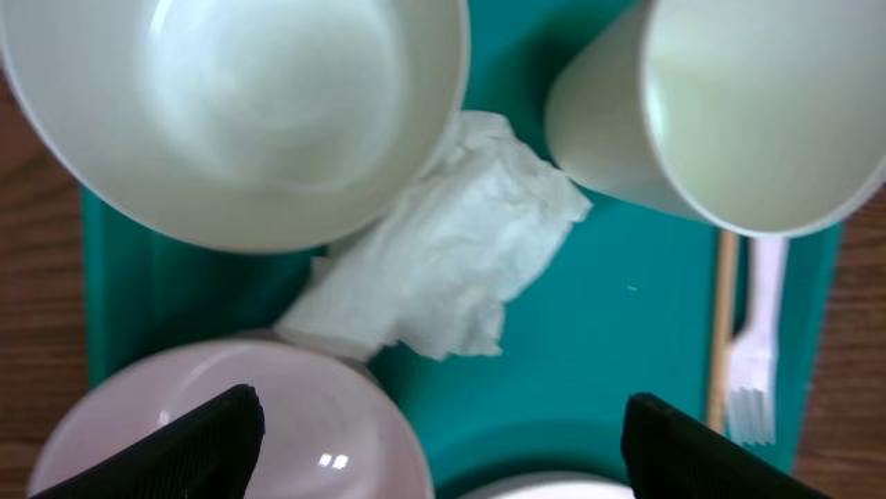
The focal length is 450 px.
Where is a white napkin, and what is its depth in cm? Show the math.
Position in the image: (417, 284)
Edges: (356, 358), (547, 164)
Size in pixels = √((547 − 356)² + (358 − 164)²) = 272 px
Physical size ≈ 9.8 cm
Distance from the camera = focal length × physical size / size in pixels = 450 × 9.8 / 272 = 16.2 cm
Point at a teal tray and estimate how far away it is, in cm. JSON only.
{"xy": [515, 413], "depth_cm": 20.3}
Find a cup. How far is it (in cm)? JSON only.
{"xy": [715, 118], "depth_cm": 16.2}
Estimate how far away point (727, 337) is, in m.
0.209
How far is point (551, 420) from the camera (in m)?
0.207
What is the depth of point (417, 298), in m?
0.160
